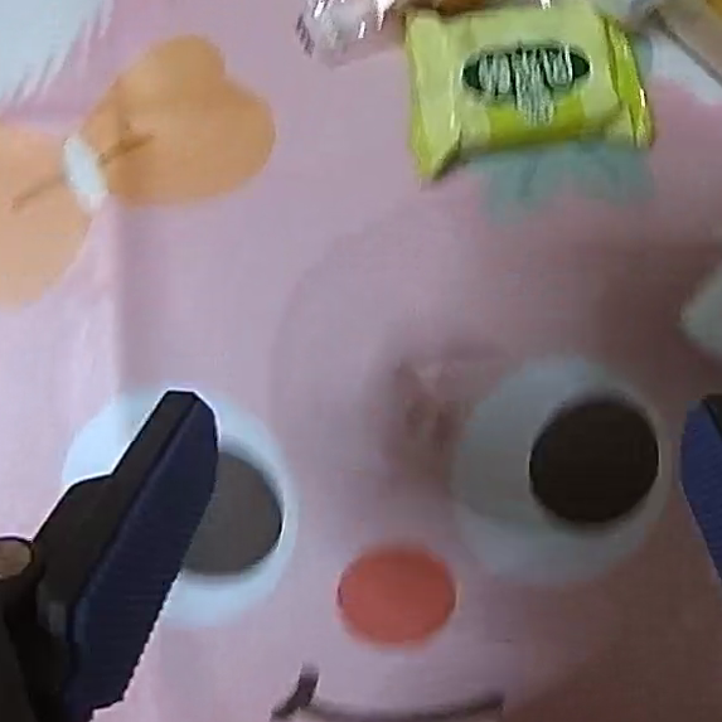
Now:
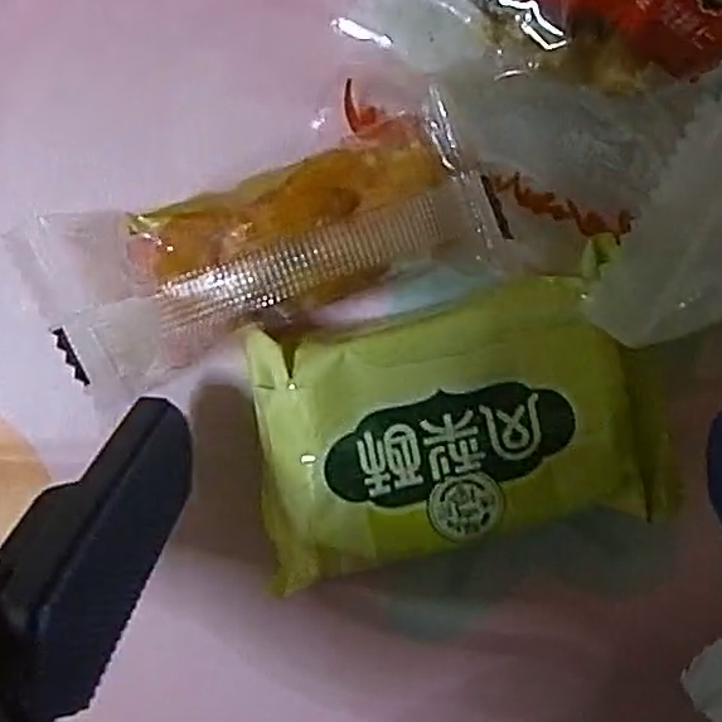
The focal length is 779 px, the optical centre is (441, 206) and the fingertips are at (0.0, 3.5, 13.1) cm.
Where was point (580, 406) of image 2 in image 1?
[592, 58]
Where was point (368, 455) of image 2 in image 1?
[484, 73]
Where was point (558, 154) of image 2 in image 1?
out of view
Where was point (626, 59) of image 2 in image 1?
out of view
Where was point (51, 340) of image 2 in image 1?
[291, 28]
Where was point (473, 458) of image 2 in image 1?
[538, 80]
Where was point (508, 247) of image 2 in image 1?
out of view
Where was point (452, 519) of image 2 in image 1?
[528, 114]
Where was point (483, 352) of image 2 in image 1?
[540, 25]
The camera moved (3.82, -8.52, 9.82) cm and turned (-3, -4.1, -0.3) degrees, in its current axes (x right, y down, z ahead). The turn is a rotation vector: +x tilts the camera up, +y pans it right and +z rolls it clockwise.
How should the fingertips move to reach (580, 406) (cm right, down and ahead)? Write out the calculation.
Match in image 1: (592, 58)
Lens distortion: small
Corrected for the turn = (592, 58) rotated by (3, 4.1, 0.3) degrees = (654, 13)
Disparity in y = 13 − 406 = -393 px
Pixels from centre = 13 − 206 = -193 px
Depth = (focal length × move down − pixels from centre × move ahead) / disparity = (779 × (-8.52) − (-193) × 9.82) / (-393) = (-6637.08 − (-1895.26)) / (-393) = -4741.82 / (-393) = 12.1 cm
Right of the camera = (x − centre x) × depth / focal length = (580 − 441) × 12.1 / 779 = 2.2 cm
Down from the camera = (y − centre y) × depth / focal length = (406 − 206) × 12.1 / 779 = 3.1 cm
Offset = (right, down, depth) − fingertips = (2.2, 3.1, 12.1) − (0.0, 3.5, 13.1) = (2.2, -0.4, -1.0) cm
If I closed now, would that point be between the fingertips? maybe
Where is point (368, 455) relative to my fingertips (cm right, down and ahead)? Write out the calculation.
Match in image 1: (484, 73)
Lens distortion: small
Corrected for the turn = (484, 73) rotated by (3, 4.1, 0.3) degrees = (542, 30)
Disparity in y = 30 − 455 = -425 px
Pixels from centre = 30 − 206 = -176 px
Depth = (focal length × move down − pixels from centre × move ahead) / disparity = (779 × (-8.52) − (-176) × 9.82) / (-425) = (-6637.08 − (-1728.32)) / (-425) = -4908.76 / (-425) = 11.6 cm
Right of the camera ≈ -1.1 cm
Down from the camera ≈ 3.9 cm
Offset = (right, down, depth) − fingertips = (-1.1, 3.9, 11.6) − (0.0, 3.5, 13.1) = (-1.1, 0.4, -1.5) cm
If I closed now, would that point be between the fingertips? yes
